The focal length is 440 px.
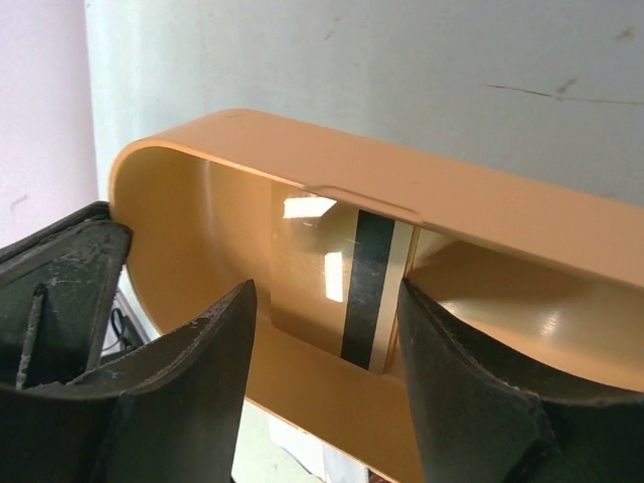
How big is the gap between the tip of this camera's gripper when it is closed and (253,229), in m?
0.039

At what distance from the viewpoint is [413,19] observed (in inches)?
7.10

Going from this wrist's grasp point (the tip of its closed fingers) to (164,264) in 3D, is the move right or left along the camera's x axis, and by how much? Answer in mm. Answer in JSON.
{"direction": "left", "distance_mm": 62}

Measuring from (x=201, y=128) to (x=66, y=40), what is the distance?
739 millimetres

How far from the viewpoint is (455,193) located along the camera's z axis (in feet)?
0.331

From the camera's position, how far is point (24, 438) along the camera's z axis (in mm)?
42

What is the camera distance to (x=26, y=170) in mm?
734

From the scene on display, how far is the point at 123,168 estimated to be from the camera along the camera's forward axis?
137 mm

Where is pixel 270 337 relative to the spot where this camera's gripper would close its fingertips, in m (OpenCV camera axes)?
(-0.022, 0.022, 0.027)

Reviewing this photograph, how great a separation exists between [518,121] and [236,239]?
0.113m

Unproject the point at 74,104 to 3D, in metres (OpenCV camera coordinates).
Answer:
(-0.418, -0.233, 0.738)

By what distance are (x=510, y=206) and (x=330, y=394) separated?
0.325 feet

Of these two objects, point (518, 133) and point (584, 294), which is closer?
point (584, 294)

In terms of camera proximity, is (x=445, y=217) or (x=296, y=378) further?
(x=296, y=378)

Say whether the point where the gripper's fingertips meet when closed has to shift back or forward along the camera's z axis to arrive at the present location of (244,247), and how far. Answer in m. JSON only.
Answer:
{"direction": "forward", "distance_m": 0.023}

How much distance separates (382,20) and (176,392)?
0.595 feet

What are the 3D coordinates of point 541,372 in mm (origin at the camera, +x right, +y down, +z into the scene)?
(38, 23, 74)

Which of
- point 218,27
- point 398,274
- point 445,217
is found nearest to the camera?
point 445,217

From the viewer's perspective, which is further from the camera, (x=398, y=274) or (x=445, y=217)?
(x=398, y=274)

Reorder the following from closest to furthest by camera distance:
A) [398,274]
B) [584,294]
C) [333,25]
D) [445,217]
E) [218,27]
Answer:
[445,217] → [584,294] → [398,274] → [333,25] → [218,27]

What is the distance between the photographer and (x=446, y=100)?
0.568ft

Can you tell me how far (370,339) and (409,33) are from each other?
0.128m

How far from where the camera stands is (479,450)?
7.1cm

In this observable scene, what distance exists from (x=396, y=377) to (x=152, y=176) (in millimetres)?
114

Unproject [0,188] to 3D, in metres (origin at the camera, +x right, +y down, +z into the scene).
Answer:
(-0.532, -0.087, 0.722)

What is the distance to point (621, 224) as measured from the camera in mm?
97

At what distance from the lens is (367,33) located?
0.664 ft
